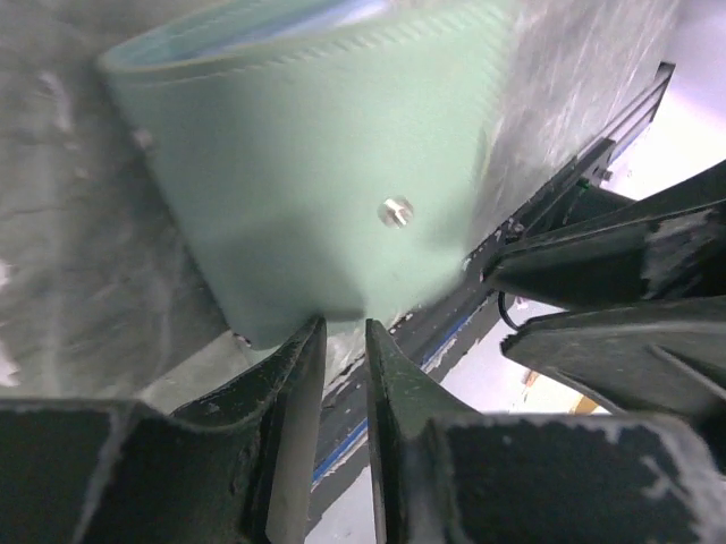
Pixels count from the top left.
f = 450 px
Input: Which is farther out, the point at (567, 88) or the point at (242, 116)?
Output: point at (567, 88)
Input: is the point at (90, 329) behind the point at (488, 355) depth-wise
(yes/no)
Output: no
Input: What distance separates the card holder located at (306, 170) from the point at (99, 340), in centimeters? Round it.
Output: 7
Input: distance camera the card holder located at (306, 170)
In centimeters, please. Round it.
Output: 10
